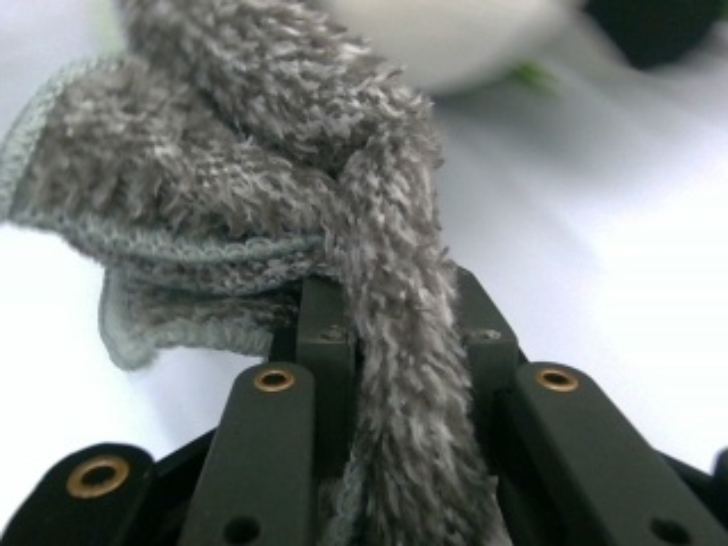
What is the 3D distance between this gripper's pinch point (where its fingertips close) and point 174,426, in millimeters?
101

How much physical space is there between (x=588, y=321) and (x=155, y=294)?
140mm

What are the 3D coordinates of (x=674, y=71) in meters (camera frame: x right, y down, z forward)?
(0.128, -0.083, 0.208)

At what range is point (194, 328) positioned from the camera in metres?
0.106

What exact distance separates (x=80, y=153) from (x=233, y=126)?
0.027 meters

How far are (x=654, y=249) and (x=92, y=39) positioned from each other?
0.908ft

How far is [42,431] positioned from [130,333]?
0.098 meters

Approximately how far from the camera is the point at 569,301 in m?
0.176

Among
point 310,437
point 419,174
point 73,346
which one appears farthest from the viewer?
point 73,346

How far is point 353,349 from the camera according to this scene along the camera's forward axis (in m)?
0.081

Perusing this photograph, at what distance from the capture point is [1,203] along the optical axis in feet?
0.273

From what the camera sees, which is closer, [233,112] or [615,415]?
[615,415]

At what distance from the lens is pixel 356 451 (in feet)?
0.252

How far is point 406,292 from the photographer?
7.9cm

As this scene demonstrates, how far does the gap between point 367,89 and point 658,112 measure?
16.7 centimetres

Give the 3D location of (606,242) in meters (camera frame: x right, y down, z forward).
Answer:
(0.088, -0.011, 0.183)

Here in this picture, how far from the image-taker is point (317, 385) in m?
0.076

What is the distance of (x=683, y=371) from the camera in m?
0.164

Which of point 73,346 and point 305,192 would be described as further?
point 73,346

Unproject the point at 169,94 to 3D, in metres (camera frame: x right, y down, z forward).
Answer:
(-0.036, -0.033, 0.091)

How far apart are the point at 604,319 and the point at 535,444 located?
12.4 centimetres

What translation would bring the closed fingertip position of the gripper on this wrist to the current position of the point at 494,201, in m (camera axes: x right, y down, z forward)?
(0.046, -0.034, 0.081)

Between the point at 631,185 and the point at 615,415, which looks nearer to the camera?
the point at 615,415

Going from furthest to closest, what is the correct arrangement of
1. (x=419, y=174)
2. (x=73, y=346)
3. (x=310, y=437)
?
1. (x=73, y=346)
2. (x=419, y=174)
3. (x=310, y=437)

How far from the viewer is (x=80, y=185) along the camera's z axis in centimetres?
8.6

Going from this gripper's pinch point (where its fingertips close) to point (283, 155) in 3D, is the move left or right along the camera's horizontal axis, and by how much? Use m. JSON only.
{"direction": "left", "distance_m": 0.020}

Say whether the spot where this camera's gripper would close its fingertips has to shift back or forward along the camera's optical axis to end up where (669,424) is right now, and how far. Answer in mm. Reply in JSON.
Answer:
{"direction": "forward", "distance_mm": 46}
